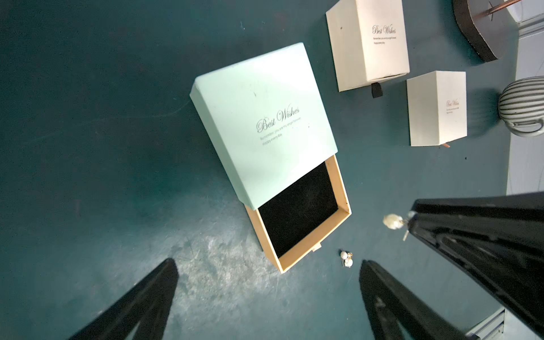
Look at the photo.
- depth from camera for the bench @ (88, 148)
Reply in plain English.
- The depth at the bench @ (88, 148) is 4.6 in.
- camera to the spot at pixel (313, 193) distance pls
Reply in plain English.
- The z-distance from the camera to the spot at pixel (313, 193) is 7.5 in.
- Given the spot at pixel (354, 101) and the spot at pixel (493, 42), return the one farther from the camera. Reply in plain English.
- Checking the spot at pixel (354, 101) against the spot at pixel (493, 42), the farther from the camera turns out to be the spot at pixel (493, 42).
